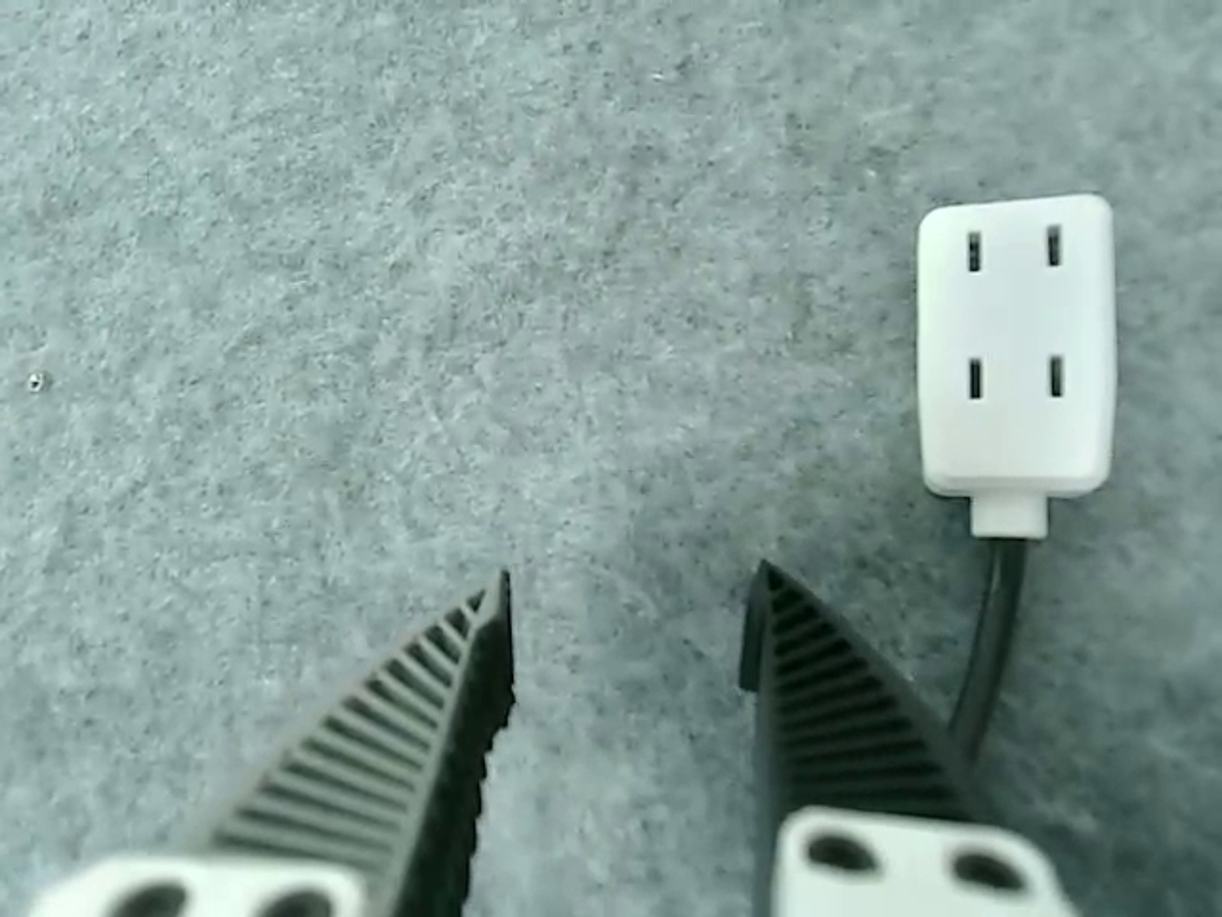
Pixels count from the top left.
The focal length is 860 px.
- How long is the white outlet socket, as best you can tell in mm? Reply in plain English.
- Measured along its longest side, the white outlet socket is about 56 mm.
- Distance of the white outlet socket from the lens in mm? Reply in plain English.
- From where the picture was taken, the white outlet socket is about 141 mm away.
